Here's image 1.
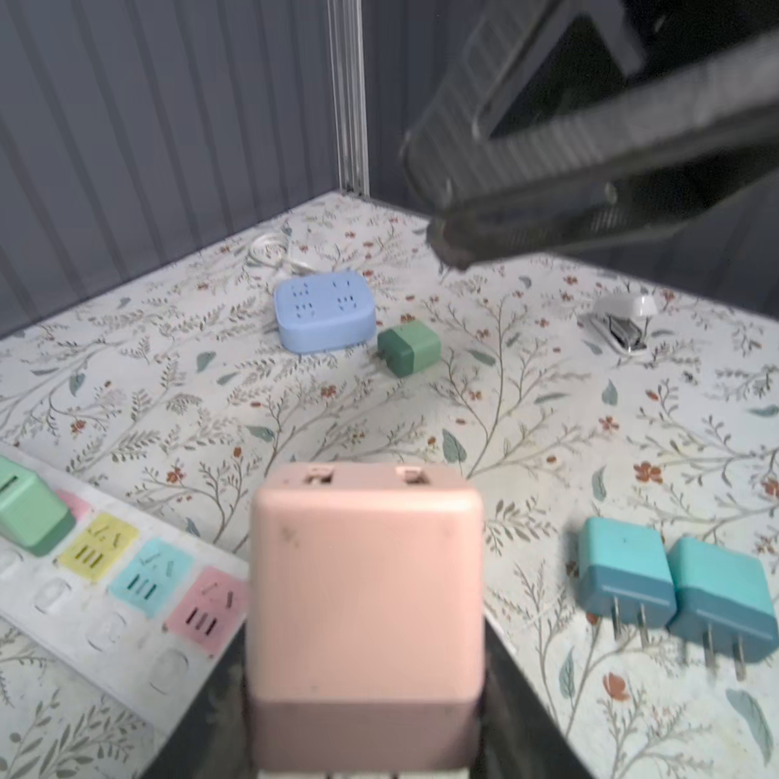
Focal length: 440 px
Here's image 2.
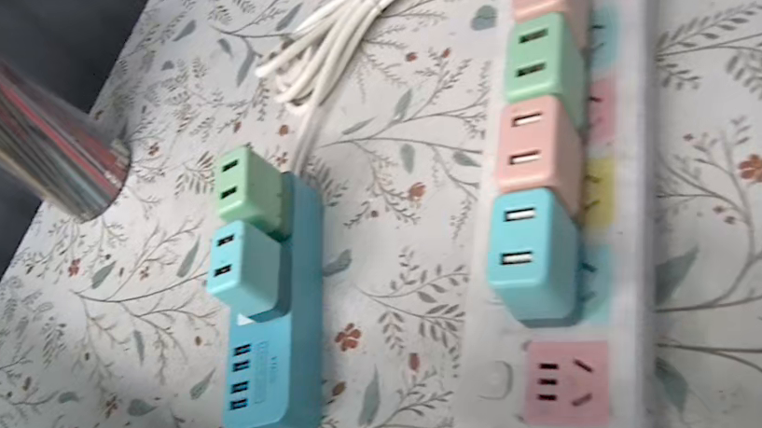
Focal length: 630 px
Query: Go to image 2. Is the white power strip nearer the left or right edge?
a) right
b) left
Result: a)
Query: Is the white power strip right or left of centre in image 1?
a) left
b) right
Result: a)
